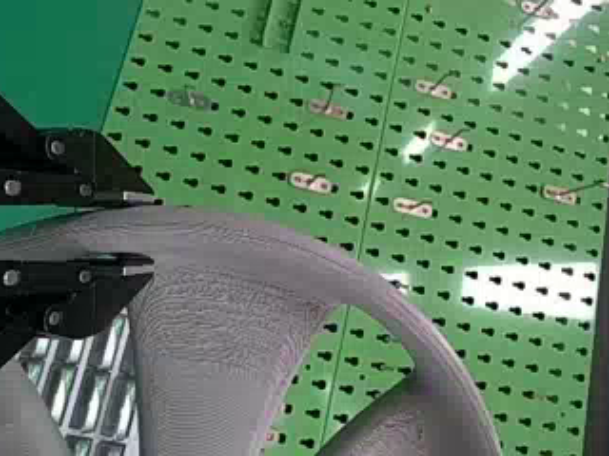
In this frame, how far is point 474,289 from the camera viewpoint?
0.750 m

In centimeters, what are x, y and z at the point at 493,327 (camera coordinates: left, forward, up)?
(-35.0, 74.3, -18.4)

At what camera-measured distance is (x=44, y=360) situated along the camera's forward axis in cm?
51.8

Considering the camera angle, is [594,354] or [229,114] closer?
[229,114]

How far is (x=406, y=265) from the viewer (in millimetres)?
741

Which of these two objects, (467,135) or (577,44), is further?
(577,44)

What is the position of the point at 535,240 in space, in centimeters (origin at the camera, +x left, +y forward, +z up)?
(-44.6, 77.4, -2.4)

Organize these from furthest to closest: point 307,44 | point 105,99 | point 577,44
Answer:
point 577,44 > point 307,44 > point 105,99

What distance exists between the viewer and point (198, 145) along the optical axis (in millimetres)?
731

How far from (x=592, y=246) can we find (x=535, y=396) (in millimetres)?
313

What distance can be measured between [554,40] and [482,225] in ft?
1.437

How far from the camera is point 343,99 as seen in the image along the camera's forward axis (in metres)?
0.772

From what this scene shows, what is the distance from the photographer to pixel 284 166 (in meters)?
0.742

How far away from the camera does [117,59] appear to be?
2.359 feet

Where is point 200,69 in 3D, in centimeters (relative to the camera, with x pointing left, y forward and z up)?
(18.8, 75.2, 28.9)

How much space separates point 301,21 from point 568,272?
0.710 m

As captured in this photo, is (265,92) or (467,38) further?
(467,38)

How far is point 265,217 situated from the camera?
0.728 metres

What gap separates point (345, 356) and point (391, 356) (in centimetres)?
8.2

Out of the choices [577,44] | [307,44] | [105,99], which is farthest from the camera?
[577,44]

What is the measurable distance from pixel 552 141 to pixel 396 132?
1.063 feet

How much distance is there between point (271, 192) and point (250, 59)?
256mm

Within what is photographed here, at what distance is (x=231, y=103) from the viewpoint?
0.749 m
